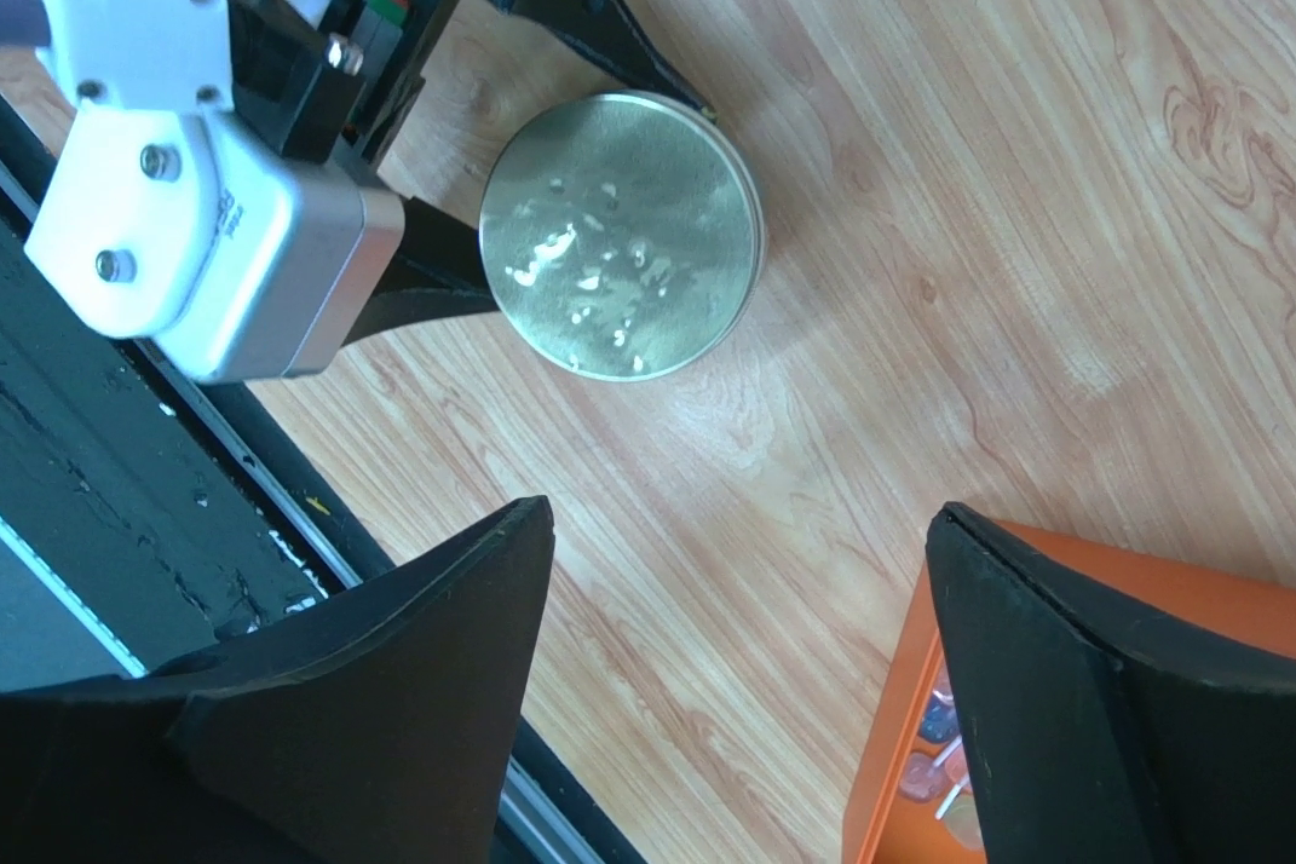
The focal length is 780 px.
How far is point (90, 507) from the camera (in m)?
0.363
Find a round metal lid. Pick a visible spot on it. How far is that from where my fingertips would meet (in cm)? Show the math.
Where the fingertips would meet: at (734, 515), depth ≈ 14.9 cm
Round metal lid: at (621, 214), depth ≈ 22.2 cm
Forward = object depth − fingertip depth = 22.2 − 14.9 = 7.3 cm
Right of the fingertips ≈ -3.3 cm
Down from the fingertips ≈ -7.7 cm
Total distance = √(forward² + right² + down²) = √(7.3² + (-3.3)² + (-7.7)²) = 11.1 cm
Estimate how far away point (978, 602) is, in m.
0.114
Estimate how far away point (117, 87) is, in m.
0.117
